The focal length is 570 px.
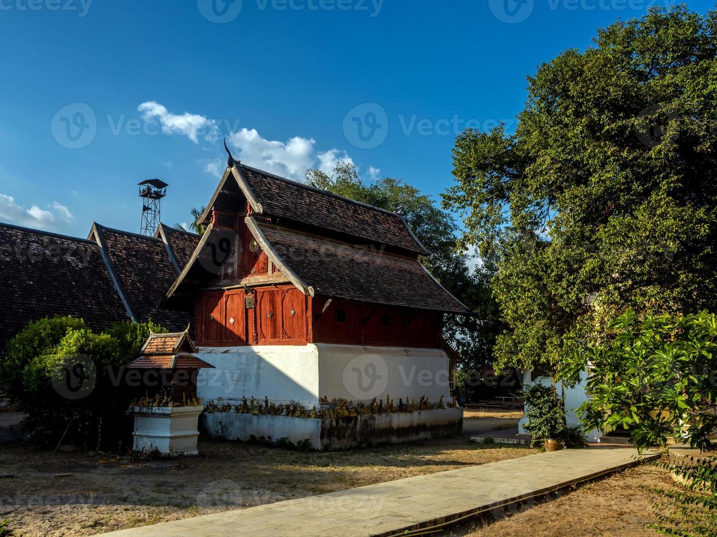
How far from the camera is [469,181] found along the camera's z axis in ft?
67.4

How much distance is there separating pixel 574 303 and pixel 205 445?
11363mm

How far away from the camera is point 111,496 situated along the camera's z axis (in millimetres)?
9539

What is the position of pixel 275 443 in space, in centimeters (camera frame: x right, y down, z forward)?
(-239, 501, 1622)

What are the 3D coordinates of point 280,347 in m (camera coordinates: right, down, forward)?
(-2.41, 2.42, 17.36)

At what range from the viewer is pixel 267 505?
8.83 metres

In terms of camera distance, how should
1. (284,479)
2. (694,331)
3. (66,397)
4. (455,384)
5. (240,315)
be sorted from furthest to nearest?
(455,384), (240,315), (66,397), (284,479), (694,331)

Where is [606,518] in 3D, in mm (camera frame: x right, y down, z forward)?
(3945, 3984, 8992)

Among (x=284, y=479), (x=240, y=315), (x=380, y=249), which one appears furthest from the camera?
(x=380, y=249)

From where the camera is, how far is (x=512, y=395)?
3594 centimetres

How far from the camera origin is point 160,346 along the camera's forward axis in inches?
571

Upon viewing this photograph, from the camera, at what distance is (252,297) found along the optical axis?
1827 cm

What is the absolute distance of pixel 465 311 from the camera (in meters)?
21.4

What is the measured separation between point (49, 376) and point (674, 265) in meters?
15.5

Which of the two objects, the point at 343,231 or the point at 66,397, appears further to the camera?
the point at 343,231

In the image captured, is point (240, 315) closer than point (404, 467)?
No

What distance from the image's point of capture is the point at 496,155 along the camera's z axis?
19.9m

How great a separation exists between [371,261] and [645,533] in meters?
13.9

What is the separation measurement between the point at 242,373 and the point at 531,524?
11.4 metres

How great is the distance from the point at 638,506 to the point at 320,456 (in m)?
7.66

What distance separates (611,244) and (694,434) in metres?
9.90

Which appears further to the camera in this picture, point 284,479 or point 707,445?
point 284,479

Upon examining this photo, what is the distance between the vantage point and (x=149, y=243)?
2614 cm
